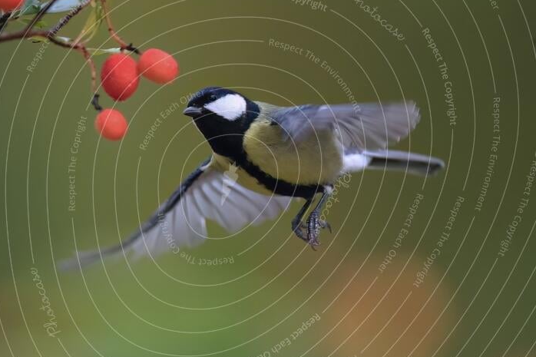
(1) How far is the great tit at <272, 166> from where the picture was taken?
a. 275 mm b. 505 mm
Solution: b.
